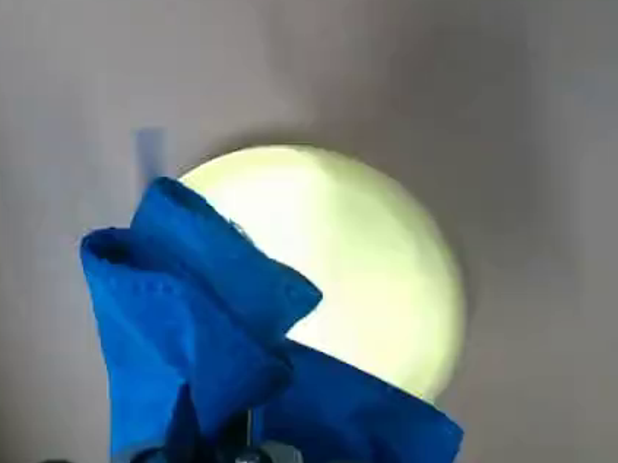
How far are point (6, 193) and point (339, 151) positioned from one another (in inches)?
8.04

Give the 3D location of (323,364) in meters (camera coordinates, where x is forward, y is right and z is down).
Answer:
(0.163, 0.004, 0.038)

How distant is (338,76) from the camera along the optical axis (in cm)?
29.0

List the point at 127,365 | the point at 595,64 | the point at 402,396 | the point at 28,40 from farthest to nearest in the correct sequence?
the point at 28,40 → the point at 595,64 → the point at 402,396 → the point at 127,365

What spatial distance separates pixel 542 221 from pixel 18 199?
29.8cm

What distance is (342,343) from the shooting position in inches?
12.90

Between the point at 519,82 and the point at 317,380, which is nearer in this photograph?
the point at 317,380

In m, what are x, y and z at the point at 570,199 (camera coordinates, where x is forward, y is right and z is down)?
(0.297, 0.130, -0.016)

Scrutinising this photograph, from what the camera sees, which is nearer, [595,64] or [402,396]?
[402,396]

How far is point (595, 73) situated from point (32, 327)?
1.158 feet

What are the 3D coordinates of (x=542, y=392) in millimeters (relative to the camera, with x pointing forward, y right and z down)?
(331, 129, 89)

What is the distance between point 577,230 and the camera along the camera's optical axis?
0.30m

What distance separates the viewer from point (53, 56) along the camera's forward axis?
301 mm

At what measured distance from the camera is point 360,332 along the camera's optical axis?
32.5 cm

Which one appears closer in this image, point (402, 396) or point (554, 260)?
point (402, 396)

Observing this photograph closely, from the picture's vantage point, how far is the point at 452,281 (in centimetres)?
31.1

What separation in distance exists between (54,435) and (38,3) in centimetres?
28.4

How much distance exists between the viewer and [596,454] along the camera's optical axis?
33.9 centimetres

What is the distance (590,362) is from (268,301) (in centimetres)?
25.0

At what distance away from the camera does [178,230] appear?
14.2 cm

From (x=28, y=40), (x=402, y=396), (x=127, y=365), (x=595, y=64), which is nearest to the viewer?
(x=127, y=365)

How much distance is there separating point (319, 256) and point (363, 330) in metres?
0.05

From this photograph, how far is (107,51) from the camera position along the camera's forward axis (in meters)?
0.30
